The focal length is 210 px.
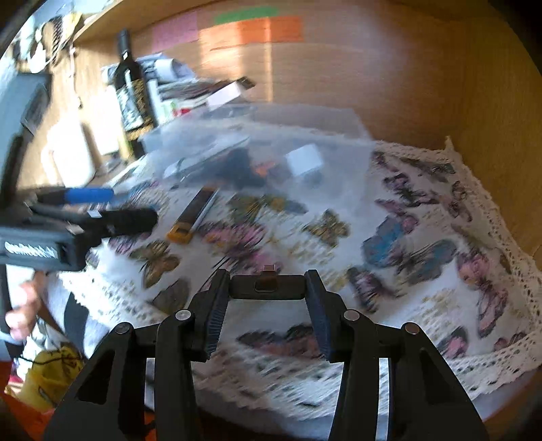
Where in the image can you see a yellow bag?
[51, 377]

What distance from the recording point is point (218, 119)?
1.114 ft

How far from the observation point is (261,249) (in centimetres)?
16.5

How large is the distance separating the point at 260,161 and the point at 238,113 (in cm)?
18.0

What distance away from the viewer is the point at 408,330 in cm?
6.0

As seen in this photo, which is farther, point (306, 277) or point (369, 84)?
point (369, 84)

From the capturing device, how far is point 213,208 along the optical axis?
20.6 cm

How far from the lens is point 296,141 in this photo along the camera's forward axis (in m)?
0.168

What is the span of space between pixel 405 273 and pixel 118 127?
21.16 inches

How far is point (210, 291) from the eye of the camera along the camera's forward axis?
0.305 ft

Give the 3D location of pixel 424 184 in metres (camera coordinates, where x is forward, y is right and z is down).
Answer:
(0.233, 0.227, -0.059)

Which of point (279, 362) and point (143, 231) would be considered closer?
point (279, 362)

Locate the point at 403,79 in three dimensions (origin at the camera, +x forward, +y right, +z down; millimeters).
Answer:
(271, 273, -287)

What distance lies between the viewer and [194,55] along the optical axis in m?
0.347

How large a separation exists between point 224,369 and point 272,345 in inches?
1.24

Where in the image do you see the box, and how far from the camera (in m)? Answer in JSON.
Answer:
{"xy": [257, 149], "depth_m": 0.184}

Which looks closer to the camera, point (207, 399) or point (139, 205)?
point (207, 399)

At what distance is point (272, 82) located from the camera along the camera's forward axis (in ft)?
1.198

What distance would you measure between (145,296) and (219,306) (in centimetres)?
8.2
